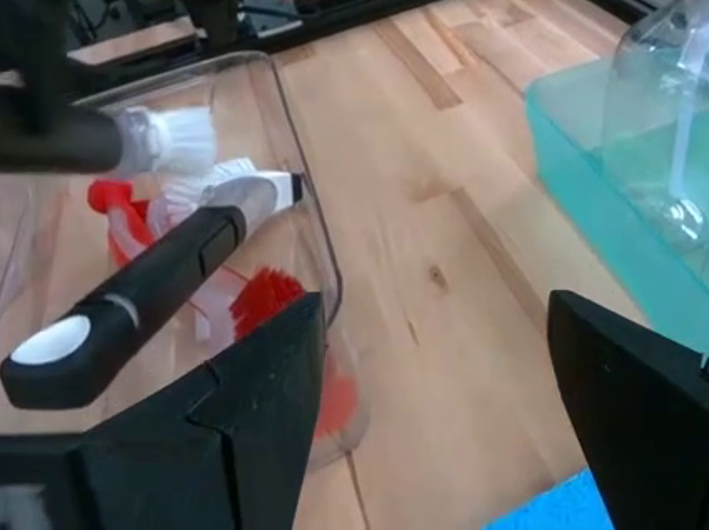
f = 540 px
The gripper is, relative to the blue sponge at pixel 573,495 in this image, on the left.
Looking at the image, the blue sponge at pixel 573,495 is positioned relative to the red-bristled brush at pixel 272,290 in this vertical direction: down.
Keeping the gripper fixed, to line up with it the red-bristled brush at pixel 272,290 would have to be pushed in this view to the right.
